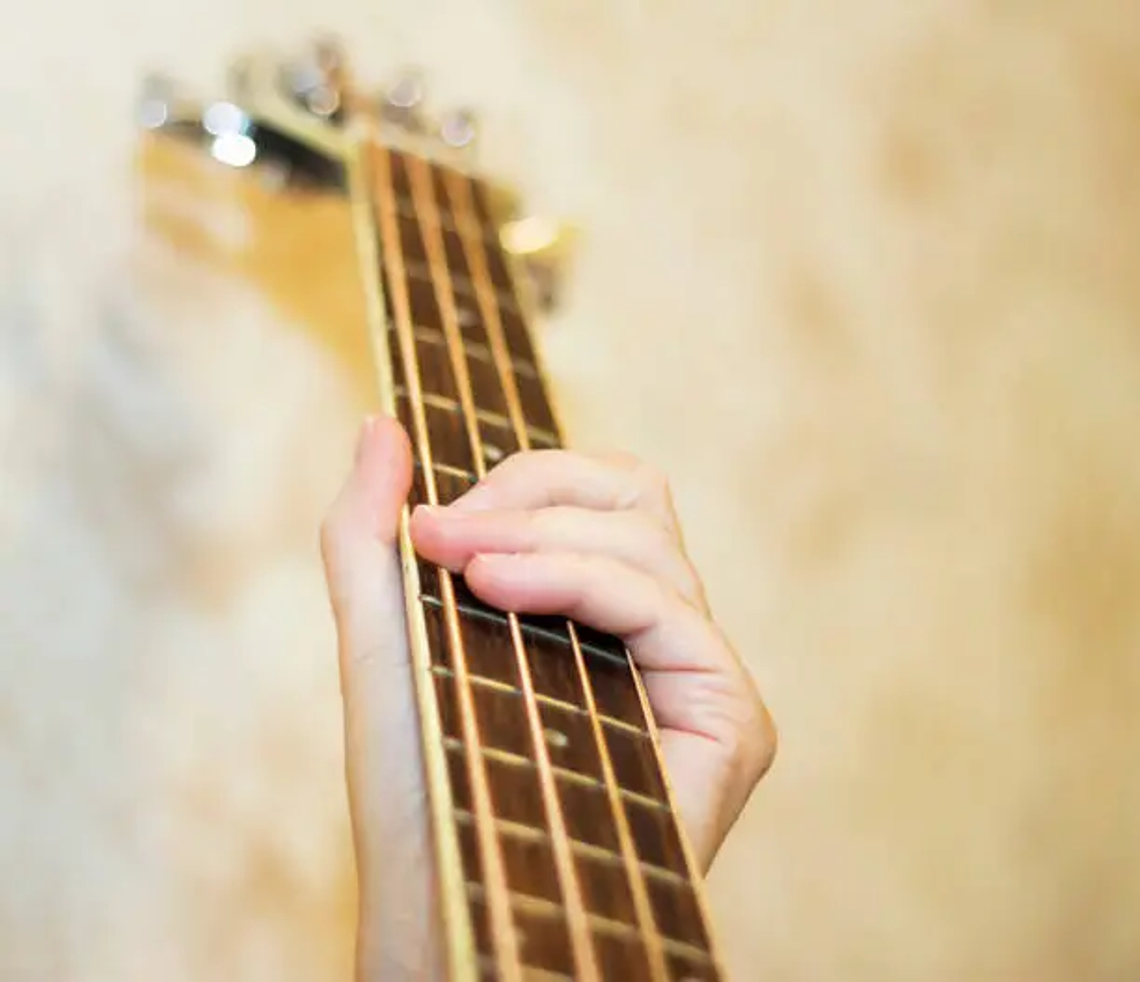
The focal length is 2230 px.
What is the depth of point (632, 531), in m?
0.59
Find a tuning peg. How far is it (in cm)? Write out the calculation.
Location: (541, 254)
Endpoints: (528, 217), (557, 304)
Size in pixels = √((557 − 528)² + (304 − 217)²) = 92 px
Actual size ≈ 3.2 cm
Distance = focal length × actual size ÷ size in pixels = 2230 × 3.2 ÷ 92 = 77.6 cm
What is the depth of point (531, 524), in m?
0.57
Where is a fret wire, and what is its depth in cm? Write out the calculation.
Location: (595, 923)
Endpoints: (468, 886), (710, 958)
Size in pixels = √((710 − 468)² + (958 − 886)²) = 252 px
Actual size ≈ 5.5 cm
Distance = focal length × actual size ÷ size in pixels = 2230 × 5.5 ÷ 252 = 48.7 cm
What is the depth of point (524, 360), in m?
0.65
